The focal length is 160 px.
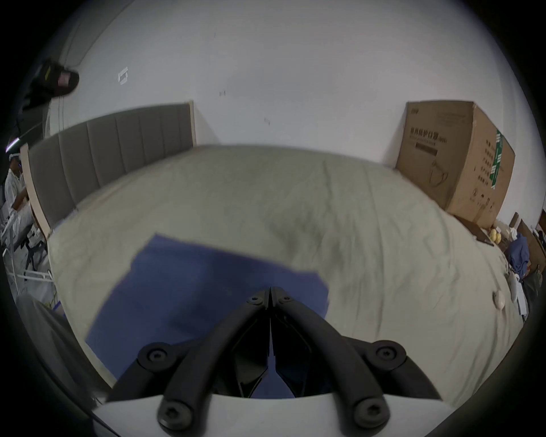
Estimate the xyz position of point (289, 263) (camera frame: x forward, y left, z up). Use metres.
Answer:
(0.213, -0.021, -0.060)

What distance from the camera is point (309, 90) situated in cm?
76.9

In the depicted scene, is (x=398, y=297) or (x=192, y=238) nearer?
(x=398, y=297)

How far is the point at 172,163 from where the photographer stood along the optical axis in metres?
0.632

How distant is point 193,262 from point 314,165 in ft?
1.893

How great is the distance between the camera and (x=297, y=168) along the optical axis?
566mm

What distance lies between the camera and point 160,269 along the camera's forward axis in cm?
18.2

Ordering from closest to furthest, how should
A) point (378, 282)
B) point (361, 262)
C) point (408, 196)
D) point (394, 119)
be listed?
1. point (378, 282)
2. point (361, 262)
3. point (408, 196)
4. point (394, 119)

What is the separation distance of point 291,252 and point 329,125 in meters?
0.954

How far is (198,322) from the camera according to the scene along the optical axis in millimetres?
134

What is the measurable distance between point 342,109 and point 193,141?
1.046m

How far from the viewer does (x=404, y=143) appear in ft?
2.484

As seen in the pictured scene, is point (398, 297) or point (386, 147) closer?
point (398, 297)

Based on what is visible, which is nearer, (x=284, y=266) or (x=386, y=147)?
(x=284, y=266)

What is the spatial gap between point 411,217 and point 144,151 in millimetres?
1178

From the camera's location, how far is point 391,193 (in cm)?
45.5

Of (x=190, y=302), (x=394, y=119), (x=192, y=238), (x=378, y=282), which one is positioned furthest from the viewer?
(x=394, y=119)

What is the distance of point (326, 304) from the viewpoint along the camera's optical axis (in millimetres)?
161

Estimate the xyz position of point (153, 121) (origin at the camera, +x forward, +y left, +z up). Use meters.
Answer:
(0.635, 0.673, 0.551)

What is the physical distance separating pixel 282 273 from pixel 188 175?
46.8 cm

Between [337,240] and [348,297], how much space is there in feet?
0.349

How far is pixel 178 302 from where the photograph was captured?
0.150 m

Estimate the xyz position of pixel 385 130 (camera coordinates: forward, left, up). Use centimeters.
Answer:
(76.7, -71.3, 56.3)
